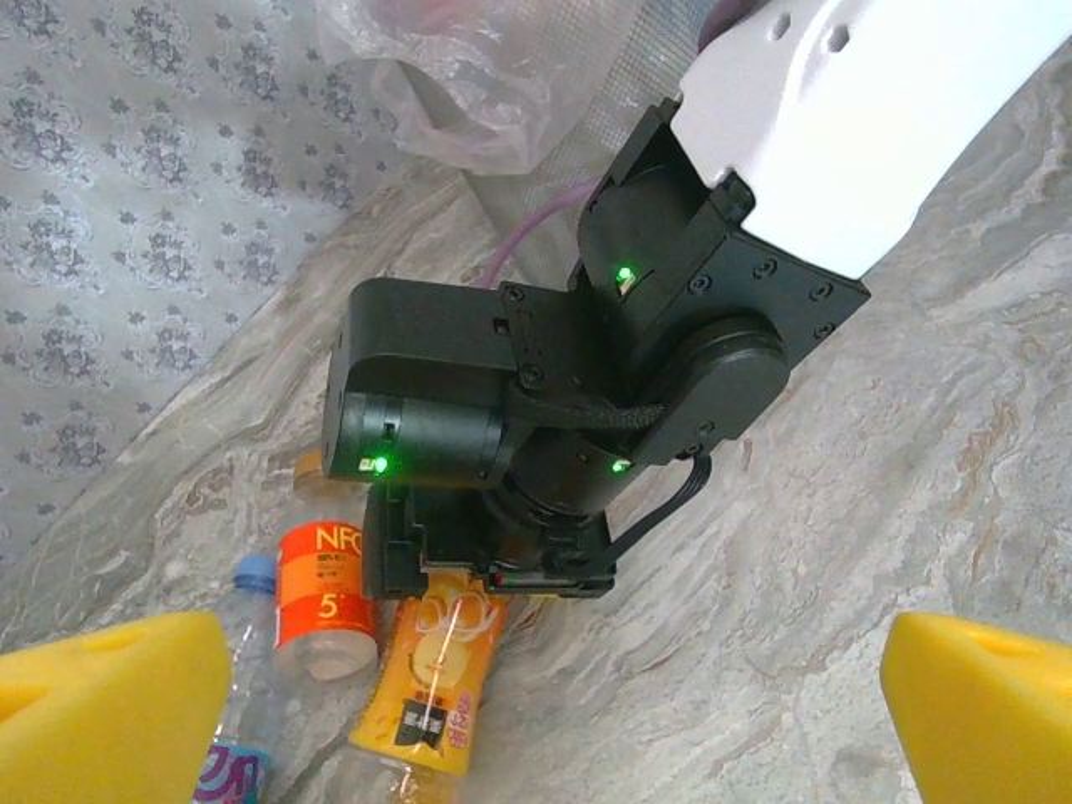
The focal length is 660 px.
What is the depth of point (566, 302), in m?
0.237
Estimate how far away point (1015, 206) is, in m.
0.447
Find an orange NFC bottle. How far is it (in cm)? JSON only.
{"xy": [325, 628], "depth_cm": 36.3}
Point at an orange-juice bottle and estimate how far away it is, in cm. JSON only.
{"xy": [411, 737], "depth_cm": 31.3}
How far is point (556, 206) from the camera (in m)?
0.429
